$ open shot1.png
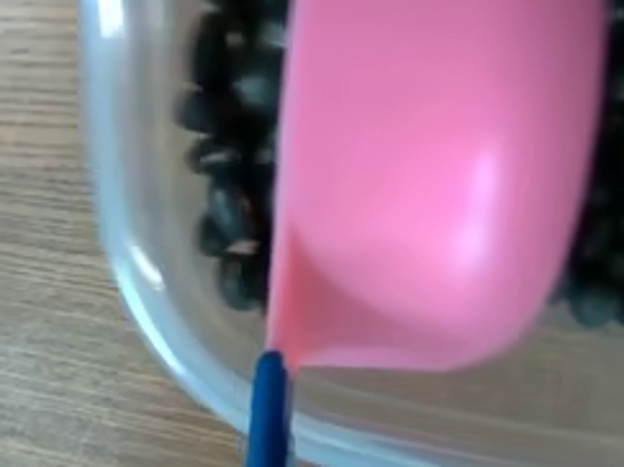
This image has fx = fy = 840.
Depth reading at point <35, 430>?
about 23.4 cm

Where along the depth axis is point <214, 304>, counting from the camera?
about 12.9 cm

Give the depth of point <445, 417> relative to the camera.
about 20.5 cm

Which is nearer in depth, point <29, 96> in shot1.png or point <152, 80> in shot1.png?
point <152, 80> in shot1.png

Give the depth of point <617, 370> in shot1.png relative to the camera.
about 19.2 cm

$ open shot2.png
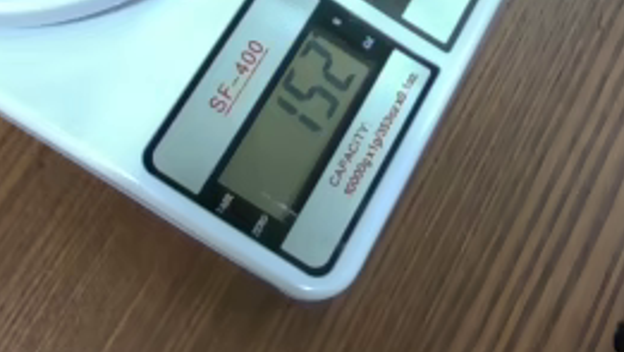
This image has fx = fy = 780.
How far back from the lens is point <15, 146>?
about 21.4 cm

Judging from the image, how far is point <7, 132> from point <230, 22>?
about 7.1 cm

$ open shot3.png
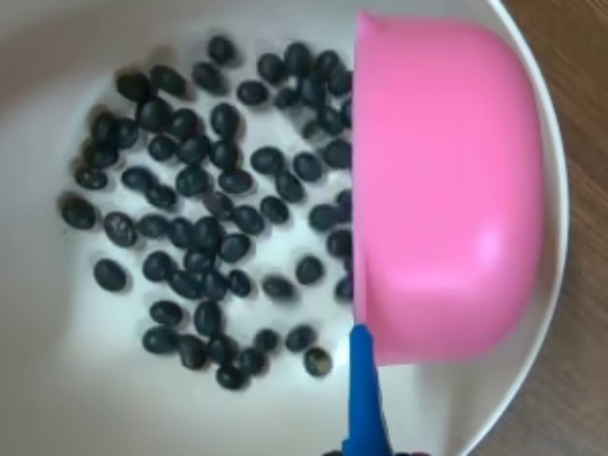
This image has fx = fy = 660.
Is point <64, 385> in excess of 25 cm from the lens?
no

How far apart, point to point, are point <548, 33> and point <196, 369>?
about 18.9 cm

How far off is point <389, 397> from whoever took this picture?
about 20.6 cm

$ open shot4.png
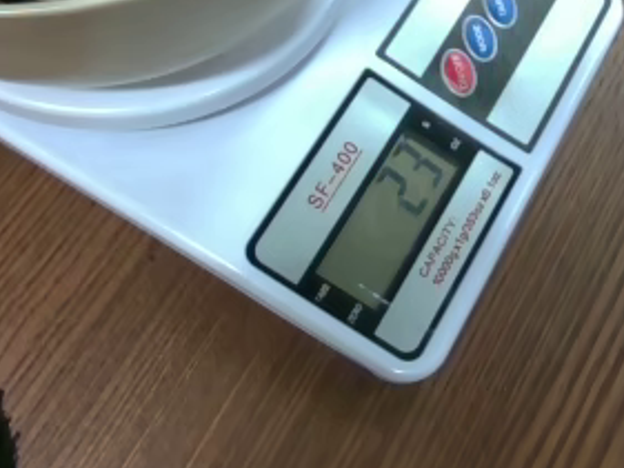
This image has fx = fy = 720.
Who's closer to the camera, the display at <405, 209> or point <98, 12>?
point <98, 12>

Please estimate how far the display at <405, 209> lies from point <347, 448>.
about 7.0 cm

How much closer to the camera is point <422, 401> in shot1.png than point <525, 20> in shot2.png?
4.0 cm

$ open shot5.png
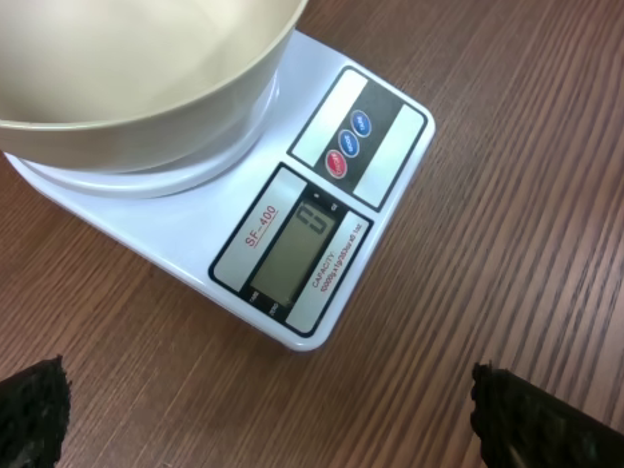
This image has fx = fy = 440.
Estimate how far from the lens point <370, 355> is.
about 21.6 cm

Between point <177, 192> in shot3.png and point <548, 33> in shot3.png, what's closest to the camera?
point <177, 192> in shot3.png

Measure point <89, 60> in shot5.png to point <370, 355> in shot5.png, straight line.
about 19.7 cm

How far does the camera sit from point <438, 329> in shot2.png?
about 22.1 cm

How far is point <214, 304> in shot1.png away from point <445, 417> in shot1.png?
about 9.6 cm

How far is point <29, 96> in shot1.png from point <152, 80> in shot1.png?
about 9.2 cm

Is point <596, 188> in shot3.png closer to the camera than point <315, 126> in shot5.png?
no

